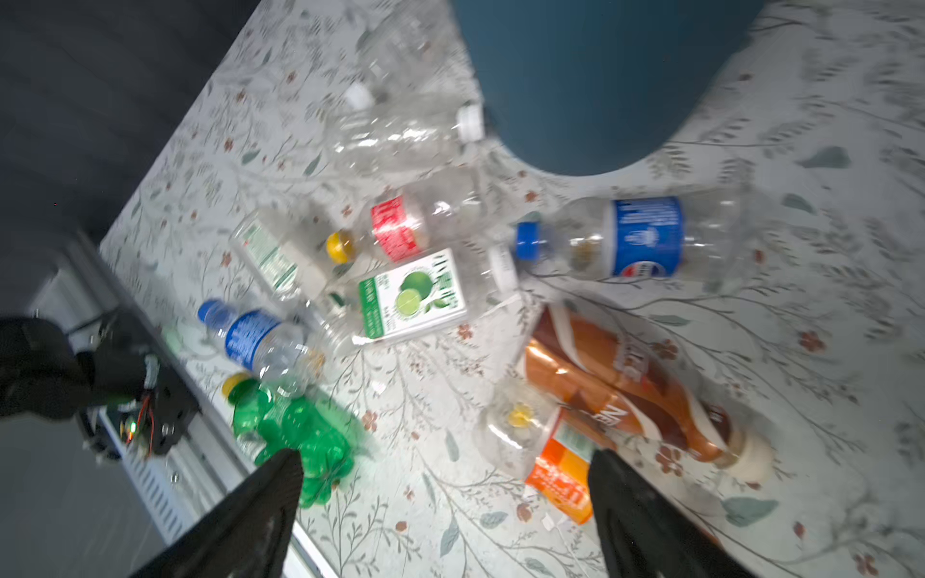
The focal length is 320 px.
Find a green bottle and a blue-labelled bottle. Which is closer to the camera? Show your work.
Green bottle: at (274, 422), depth ~ 30.9 cm
Blue-labelled bottle: at (663, 231), depth ~ 21.8 cm
Compare the depths: 21.8 < 30.9
Closer to the camera: blue-labelled bottle
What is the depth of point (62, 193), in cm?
49.2
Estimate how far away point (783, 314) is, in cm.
23.7
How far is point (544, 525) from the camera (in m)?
0.254
